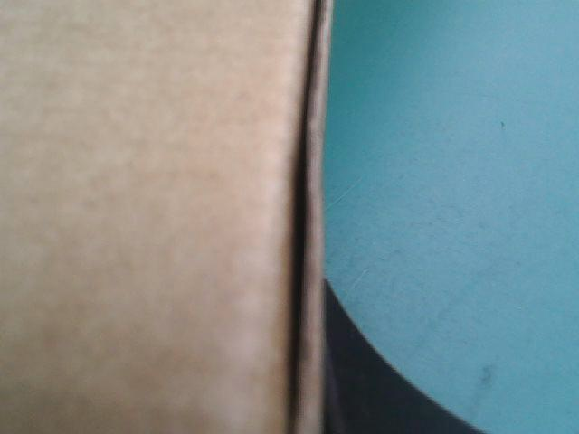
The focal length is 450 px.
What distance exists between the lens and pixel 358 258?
0.767ft

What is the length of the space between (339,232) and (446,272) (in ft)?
0.19

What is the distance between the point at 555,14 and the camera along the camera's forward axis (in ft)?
0.95

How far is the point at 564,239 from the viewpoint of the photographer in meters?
0.23

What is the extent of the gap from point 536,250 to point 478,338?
0.06 metres

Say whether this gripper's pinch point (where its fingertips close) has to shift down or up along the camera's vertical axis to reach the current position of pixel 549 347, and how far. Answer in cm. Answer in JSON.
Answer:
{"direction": "down", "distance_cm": 3.8}

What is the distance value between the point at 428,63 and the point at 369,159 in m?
0.08

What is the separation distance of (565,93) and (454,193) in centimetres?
9.5

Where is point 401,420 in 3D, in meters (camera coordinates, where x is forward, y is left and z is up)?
(0.062, -0.016, -0.031)

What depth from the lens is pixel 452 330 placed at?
21.4 cm

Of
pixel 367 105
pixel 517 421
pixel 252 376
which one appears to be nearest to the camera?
pixel 252 376

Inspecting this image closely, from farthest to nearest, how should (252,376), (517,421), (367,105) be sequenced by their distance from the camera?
(367,105)
(517,421)
(252,376)

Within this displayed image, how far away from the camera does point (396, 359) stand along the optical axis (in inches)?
8.32

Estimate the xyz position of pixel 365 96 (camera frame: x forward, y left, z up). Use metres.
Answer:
(0.278, -0.048, 0.062)

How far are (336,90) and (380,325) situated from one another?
14.4 cm

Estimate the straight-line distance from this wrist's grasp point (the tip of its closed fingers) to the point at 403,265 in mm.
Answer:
122

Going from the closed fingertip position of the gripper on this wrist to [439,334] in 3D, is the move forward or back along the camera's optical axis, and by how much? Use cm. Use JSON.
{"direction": "forward", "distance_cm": 9.2}

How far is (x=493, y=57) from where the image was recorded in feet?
0.92

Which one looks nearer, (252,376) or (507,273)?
(252,376)

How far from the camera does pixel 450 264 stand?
0.23 meters

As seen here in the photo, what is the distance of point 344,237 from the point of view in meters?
0.24

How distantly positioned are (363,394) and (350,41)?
26.5 centimetres

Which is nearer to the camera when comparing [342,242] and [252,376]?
[252,376]

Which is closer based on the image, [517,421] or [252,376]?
[252,376]

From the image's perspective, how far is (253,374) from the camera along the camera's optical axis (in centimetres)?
7.5

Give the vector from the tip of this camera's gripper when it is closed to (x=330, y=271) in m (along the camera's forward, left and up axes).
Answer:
(0.110, -0.021, -0.007)

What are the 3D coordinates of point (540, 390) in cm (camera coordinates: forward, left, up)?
(20.0, -11.2, -8.6)
